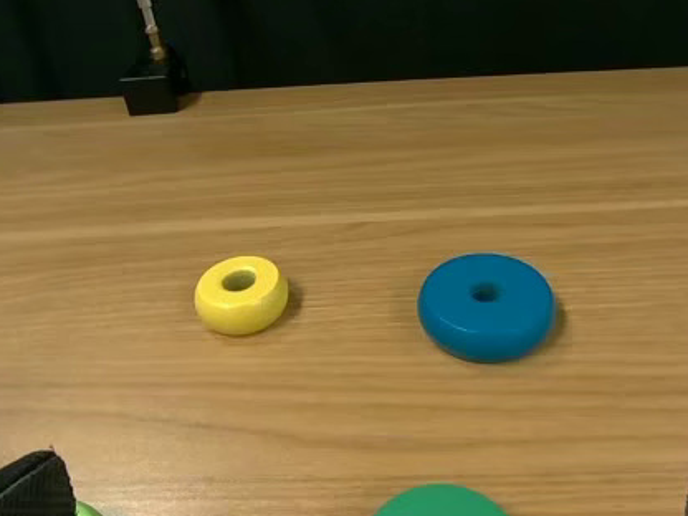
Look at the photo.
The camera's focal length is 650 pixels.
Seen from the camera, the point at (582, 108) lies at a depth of 20 inches.
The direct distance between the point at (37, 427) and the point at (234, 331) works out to 4 inches.
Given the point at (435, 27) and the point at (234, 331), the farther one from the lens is the point at (435, 27).
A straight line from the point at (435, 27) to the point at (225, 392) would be 20 inches long.
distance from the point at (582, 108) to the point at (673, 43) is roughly 8 inches
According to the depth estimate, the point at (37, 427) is 12 inches from the camera.
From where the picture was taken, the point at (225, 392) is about 12 inches away.
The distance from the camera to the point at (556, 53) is 26 inches.
